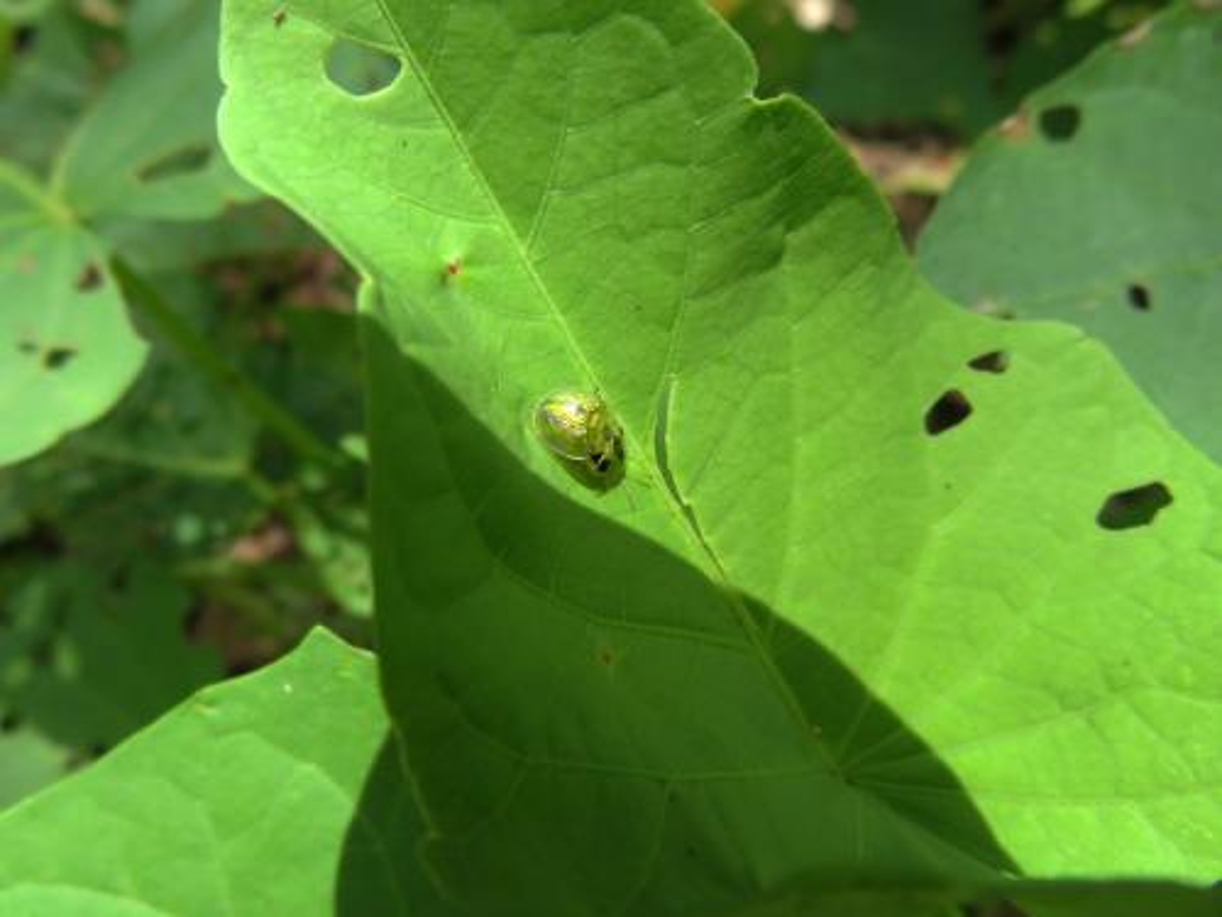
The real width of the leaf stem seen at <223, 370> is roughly 0.2 cm.
